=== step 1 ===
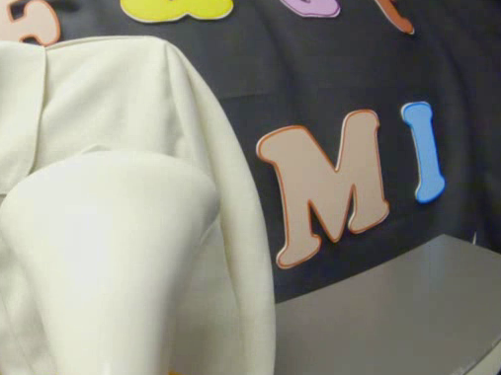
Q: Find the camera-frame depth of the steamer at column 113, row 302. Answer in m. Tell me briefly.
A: Close to 0.089 metres.
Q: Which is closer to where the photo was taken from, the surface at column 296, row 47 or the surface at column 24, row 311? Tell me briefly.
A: The surface at column 24, row 311 is the nearer one.
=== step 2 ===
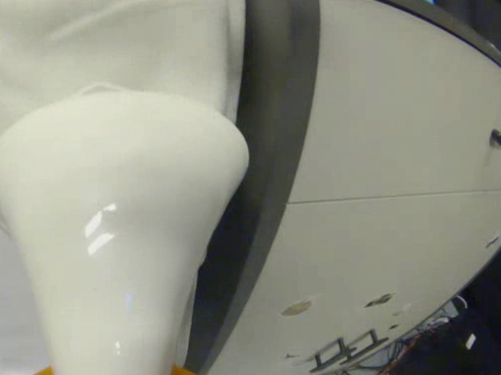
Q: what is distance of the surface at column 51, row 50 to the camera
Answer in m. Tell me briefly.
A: 0.120 metres or so.
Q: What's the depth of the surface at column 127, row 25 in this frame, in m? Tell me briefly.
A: 0.130 metres, roughly.
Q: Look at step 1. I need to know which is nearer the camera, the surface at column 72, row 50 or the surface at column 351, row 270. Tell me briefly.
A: The nearer one is the surface at column 72, row 50.
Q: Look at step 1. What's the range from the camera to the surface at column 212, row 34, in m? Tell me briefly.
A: 0.611 metres, roughly.
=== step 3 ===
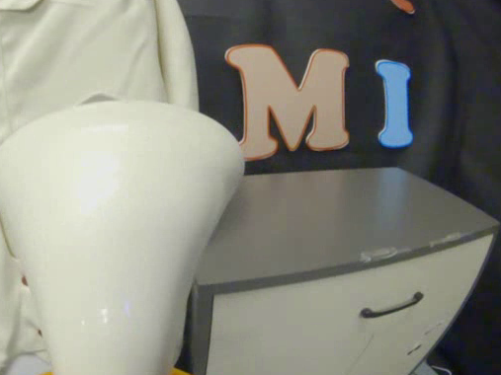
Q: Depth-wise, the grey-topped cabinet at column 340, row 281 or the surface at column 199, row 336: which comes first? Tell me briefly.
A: The surface at column 199, row 336 is nearer.
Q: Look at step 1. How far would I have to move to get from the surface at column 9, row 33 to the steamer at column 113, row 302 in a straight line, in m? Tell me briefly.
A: Looks like 0.695 metres.
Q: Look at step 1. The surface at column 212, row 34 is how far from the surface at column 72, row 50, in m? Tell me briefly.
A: Around 0.493 metres, point to point.
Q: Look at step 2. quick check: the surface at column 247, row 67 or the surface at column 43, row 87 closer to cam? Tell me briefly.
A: The surface at column 43, row 87 is closest.
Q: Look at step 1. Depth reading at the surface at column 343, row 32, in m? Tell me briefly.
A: About 0.734 metres.
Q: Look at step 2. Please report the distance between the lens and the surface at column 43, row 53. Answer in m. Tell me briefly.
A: Roughly 0.119 metres.
